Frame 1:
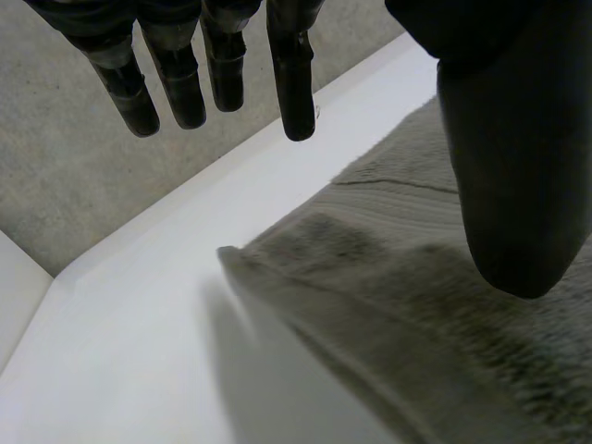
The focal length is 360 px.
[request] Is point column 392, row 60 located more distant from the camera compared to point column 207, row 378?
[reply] yes
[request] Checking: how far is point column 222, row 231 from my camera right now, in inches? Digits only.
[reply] 13.7
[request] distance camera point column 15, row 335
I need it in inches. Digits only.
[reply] 16.4
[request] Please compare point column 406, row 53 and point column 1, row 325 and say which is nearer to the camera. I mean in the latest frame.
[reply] point column 1, row 325
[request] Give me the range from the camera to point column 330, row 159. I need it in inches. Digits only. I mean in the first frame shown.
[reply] 13.9
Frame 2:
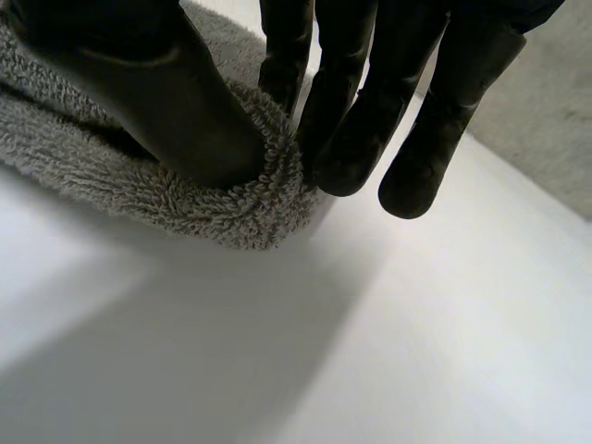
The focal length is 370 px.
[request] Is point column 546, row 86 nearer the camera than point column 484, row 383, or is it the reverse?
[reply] point column 484, row 383
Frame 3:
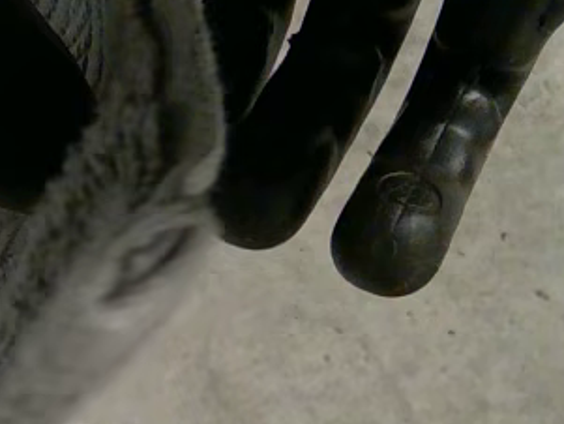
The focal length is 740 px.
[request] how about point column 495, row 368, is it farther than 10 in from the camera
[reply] yes
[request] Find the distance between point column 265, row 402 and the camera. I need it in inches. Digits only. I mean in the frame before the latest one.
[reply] 9.1
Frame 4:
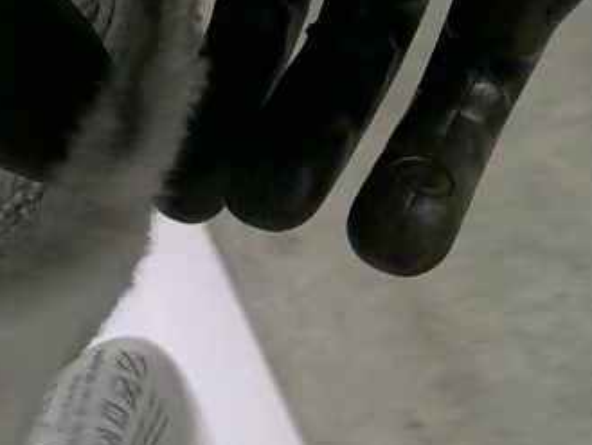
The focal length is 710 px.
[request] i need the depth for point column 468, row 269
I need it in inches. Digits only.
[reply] 25.1
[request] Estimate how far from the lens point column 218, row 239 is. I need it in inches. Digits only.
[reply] 28.5
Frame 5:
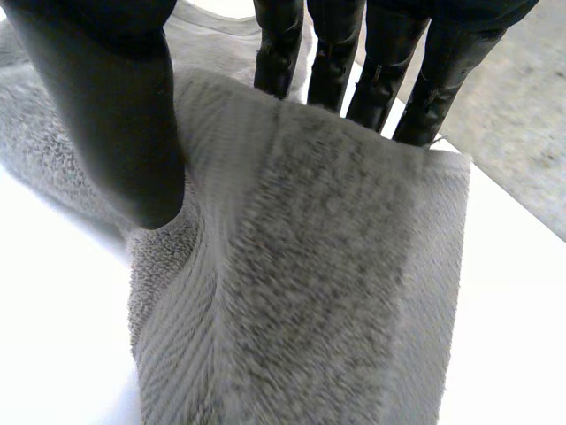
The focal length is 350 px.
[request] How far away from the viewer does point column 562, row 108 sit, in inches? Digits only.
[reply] 19.8
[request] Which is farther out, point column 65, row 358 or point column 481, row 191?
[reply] point column 481, row 191
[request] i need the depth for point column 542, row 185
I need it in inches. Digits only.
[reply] 21.1
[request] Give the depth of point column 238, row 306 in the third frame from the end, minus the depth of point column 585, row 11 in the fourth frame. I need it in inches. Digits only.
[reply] 3.7
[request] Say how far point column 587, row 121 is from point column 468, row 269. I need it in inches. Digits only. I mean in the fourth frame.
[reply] 5.8
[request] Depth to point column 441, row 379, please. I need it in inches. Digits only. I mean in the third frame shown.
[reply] 26.2
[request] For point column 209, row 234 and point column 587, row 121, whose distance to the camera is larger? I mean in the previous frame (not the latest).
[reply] point column 209, row 234
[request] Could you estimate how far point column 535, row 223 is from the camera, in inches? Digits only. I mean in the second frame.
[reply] 19.3
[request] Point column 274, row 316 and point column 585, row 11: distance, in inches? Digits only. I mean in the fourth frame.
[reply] 14.4
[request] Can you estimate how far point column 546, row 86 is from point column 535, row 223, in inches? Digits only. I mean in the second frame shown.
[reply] 8.9
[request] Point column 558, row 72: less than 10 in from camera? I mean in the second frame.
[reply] no
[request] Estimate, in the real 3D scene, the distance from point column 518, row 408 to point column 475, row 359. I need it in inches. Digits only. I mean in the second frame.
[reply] 2.0
